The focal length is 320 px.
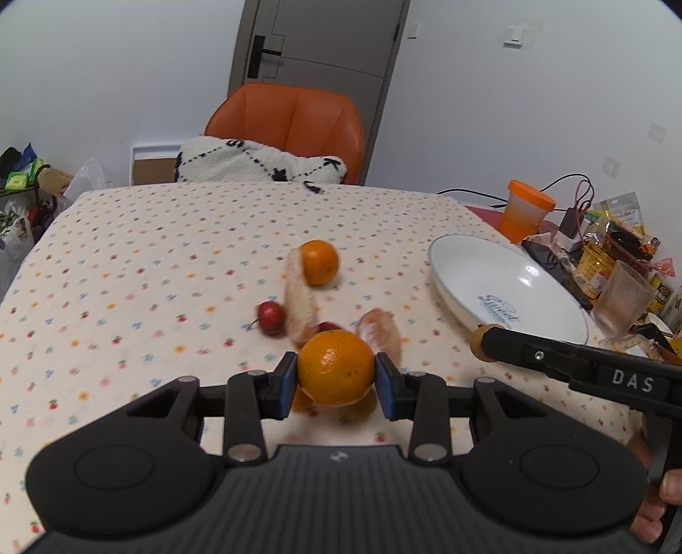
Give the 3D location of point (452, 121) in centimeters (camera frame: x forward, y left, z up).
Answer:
(121.0, -50.3, 72.8)

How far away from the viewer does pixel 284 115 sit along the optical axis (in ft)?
2.855

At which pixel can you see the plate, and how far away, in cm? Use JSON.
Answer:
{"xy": [490, 273], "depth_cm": 37.4}

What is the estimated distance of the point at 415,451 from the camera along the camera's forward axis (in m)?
0.061

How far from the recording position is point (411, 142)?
1.490 m

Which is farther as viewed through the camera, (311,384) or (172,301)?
(172,301)

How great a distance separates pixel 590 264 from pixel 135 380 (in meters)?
0.625

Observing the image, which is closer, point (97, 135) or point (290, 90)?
point (290, 90)

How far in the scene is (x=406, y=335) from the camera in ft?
0.883

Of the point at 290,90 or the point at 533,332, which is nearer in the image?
the point at 533,332

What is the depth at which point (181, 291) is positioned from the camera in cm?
25.4

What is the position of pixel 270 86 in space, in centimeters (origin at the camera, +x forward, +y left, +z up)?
(85.2, 21.9, 63.4)

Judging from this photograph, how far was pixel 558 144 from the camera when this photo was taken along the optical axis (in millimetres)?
783

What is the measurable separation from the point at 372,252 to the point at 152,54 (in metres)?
1.587

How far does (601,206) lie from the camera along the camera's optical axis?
2.068 feet

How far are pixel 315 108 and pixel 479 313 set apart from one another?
2.701ft

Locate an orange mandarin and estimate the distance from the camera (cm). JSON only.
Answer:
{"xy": [336, 369], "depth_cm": 13.5}

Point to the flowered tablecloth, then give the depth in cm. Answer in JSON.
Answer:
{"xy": [149, 264], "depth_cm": 27.1}

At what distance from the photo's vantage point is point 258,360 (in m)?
0.216

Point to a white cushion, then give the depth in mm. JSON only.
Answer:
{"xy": [260, 160], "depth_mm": 795}

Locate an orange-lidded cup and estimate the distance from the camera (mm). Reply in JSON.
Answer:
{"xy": [526, 213], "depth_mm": 504}

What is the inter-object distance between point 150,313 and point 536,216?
23.90 inches

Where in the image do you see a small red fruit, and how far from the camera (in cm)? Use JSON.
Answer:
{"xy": [271, 318], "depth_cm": 22.5}
